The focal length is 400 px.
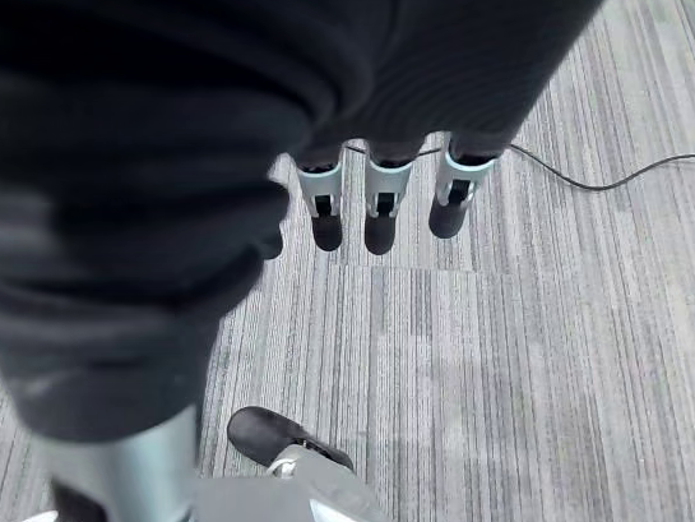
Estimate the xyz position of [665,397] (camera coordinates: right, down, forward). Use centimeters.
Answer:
(50.5, 21.9, 67.0)

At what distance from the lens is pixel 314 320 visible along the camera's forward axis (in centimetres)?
66.8

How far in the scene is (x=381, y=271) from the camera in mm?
717

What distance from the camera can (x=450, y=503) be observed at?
582 millimetres

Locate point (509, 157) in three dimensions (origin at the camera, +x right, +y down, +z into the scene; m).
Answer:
(0.319, -0.204, 0.843)

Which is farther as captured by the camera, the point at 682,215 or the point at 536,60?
the point at 682,215

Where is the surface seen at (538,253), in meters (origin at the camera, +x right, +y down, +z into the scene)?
(0.341, -0.012, 0.755)

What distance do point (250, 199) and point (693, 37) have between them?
139.8 centimetres

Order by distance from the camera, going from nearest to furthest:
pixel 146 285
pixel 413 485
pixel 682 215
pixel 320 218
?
pixel 146 285 → pixel 320 218 → pixel 413 485 → pixel 682 215

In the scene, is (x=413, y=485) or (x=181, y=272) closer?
(x=181, y=272)

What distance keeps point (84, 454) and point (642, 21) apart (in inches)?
54.88

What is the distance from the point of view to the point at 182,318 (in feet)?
0.24

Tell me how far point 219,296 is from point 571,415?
721 millimetres

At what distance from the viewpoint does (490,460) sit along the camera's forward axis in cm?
60.9

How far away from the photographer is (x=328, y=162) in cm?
16.3

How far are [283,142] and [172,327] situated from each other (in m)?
0.04

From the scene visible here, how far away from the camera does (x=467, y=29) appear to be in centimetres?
7.5

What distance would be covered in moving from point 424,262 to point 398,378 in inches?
8.34

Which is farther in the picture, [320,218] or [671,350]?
[671,350]

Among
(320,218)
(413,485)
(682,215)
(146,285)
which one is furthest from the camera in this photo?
(682,215)

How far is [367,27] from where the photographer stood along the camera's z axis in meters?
0.07

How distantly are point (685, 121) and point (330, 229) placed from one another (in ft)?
3.35

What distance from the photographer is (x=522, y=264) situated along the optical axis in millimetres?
743
